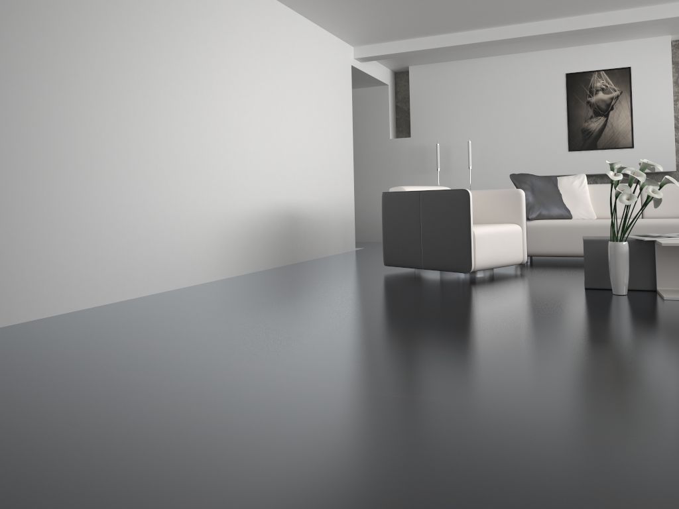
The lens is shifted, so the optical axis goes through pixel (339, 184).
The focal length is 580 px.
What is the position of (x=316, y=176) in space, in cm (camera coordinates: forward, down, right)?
(616, -8, -24)

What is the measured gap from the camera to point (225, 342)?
245cm

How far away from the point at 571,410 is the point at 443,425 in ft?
1.22

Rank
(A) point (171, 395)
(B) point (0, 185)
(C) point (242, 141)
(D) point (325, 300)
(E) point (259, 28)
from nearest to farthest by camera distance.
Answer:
(A) point (171, 395), (B) point (0, 185), (D) point (325, 300), (C) point (242, 141), (E) point (259, 28)

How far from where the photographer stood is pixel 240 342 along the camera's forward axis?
8.00 feet

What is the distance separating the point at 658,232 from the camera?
4.87 metres

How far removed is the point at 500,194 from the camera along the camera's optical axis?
4804 millimetres

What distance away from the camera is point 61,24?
3.26 meters

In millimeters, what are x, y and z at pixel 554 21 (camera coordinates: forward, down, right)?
(6281, -1754, 2308)

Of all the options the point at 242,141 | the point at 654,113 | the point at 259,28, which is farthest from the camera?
the point at 654,113

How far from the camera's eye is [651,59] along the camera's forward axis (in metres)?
7.08

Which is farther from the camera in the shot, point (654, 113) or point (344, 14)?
point (654, 113)

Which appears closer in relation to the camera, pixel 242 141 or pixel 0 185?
pixel 0 185

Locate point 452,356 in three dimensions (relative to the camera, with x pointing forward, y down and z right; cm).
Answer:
(216, 64, 42)

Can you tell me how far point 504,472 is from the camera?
123 centimetres

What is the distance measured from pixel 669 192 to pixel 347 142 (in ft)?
11.1

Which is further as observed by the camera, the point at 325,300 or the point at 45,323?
the point at 325,300

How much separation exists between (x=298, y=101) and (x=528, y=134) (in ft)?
11.1

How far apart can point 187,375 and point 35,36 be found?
213 centimetres

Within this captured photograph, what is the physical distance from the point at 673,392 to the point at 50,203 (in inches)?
117

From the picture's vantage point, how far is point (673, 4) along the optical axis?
5827mm

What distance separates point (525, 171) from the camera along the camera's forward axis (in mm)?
7636

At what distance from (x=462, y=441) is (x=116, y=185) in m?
2.83
